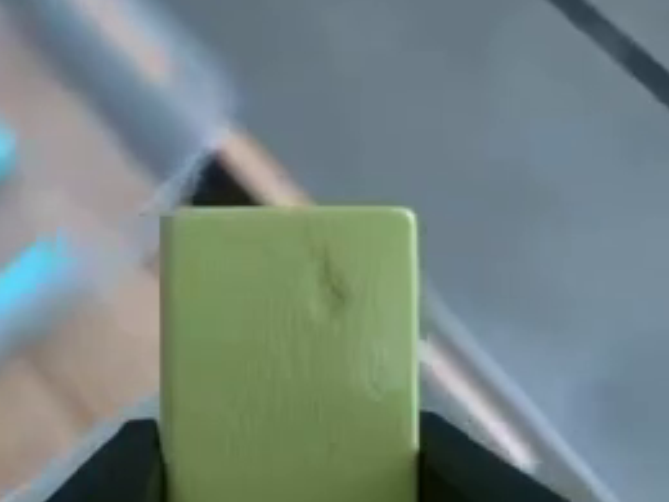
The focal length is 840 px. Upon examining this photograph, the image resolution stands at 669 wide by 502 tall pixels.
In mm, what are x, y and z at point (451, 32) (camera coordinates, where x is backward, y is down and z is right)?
(-1689, -416, 214)

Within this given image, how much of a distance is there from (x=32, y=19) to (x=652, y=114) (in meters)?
1.544

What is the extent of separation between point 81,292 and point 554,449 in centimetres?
18.3

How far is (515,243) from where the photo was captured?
1482mm

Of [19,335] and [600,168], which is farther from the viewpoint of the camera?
[600,168]

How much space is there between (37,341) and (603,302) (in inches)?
50.54

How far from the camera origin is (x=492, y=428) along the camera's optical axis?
0.932 feet

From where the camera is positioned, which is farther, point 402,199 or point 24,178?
point 402,199

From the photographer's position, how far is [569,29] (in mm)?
1779

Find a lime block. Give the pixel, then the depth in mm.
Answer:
[289,451], 93 mm

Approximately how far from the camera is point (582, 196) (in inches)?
61.88

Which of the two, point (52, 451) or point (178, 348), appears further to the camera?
point (52, 451)

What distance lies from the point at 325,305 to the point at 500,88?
5.287ft

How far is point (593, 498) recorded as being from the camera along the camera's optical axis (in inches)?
10.50

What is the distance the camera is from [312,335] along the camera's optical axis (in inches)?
3.75

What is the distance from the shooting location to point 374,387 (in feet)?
0.312

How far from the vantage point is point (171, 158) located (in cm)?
34.9

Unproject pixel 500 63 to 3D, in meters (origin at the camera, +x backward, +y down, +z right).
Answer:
(-1.684, -0.353, 0.304)
